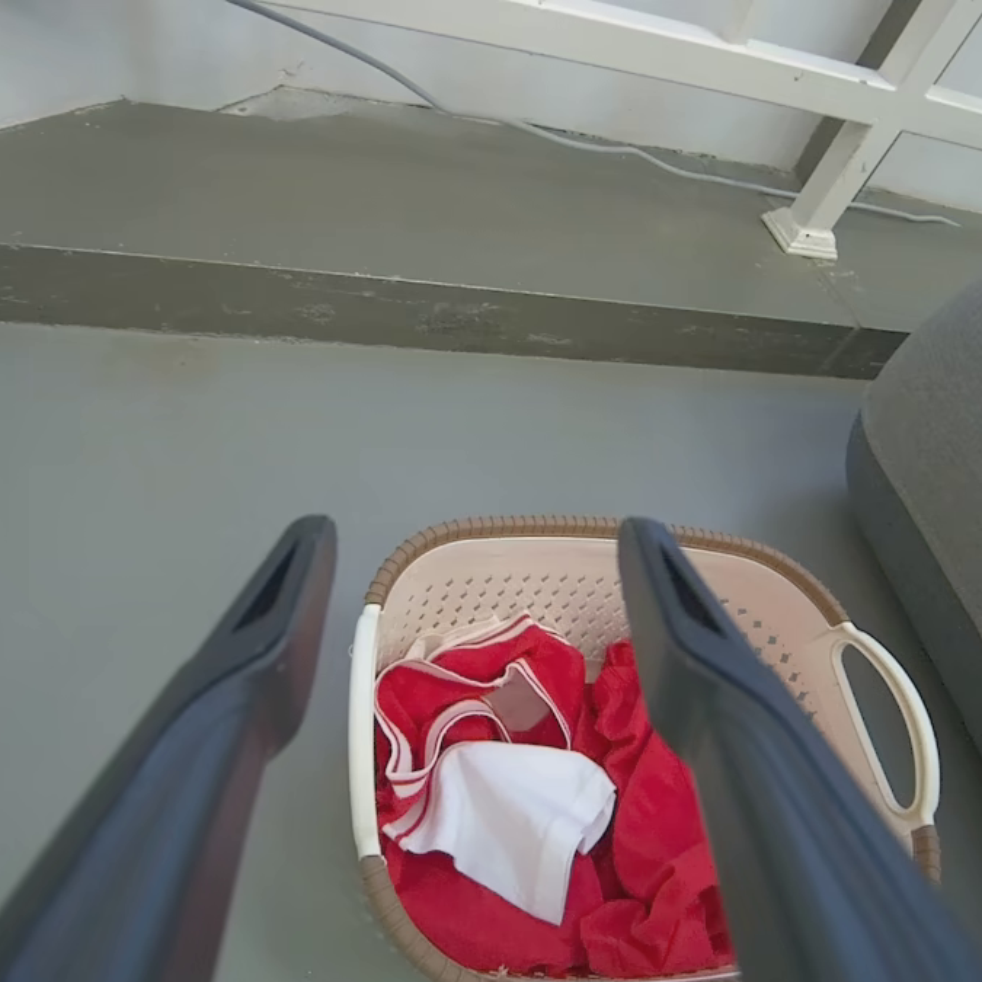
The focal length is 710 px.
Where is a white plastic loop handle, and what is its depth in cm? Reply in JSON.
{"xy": [843, 637], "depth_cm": 40.1}
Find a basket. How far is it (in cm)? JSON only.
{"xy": [493, 565], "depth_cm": 40.1}
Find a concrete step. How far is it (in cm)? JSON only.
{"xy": [300, 216], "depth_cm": 62.7}
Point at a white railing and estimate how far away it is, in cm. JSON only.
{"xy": [889, 99], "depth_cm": 67.4}
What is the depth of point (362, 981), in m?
0.363
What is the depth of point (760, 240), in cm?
79.8
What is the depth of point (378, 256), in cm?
61.5
